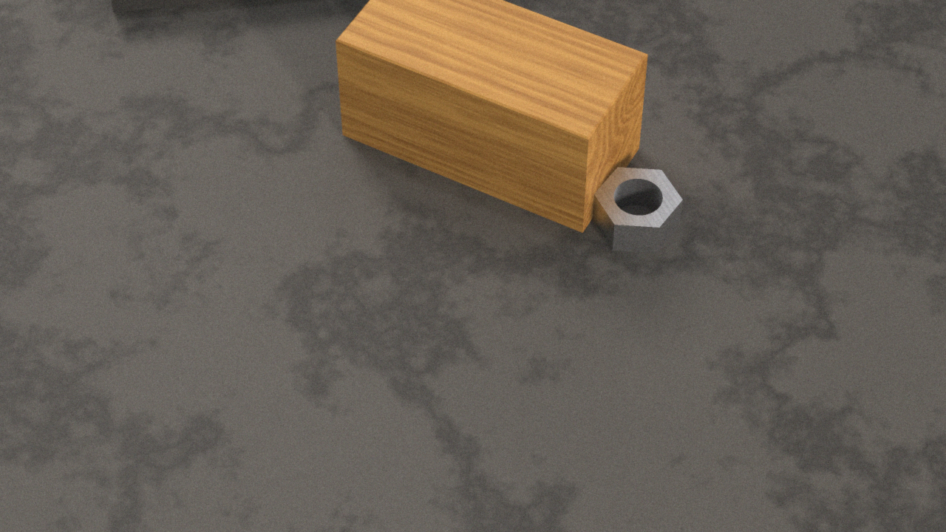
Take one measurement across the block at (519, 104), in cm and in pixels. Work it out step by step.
Actual size: about 10.9 cm
Edge pixels: (341, 33), (636, 151)
Size in pixels = sqrt((636 - 341)^2 + (151 - 33)^2) = 318 px
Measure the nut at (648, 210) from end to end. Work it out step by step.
Actual size: about 2.9 cm
Edge pixels: (593, 207), (680, 213)
Size in pixels = sqrt((680 - 593)^2 + (213 - 207)^2) = 87 px
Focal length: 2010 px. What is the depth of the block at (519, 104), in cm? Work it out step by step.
Distance = focal length * actual size / size in pixels = 2010 * 10.9 / 318 = 68.9 cm
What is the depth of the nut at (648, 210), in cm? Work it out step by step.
Distance = focal length * actual size / size in pixels = 2010 * 2.9 / 87 = 67.0 cm
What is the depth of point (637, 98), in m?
0.675
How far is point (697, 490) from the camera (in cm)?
61.2
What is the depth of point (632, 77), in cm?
65.9
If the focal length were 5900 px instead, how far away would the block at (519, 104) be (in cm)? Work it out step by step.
Distance = focal length * actual size / size in pixels = 5900 * 10.9 / 318 = 202.2 cm
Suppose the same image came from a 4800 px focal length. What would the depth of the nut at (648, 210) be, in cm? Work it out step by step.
Distance = focal length * actual size / size in pixels = 4800 * 2.9 / 87 = 160.0 cm
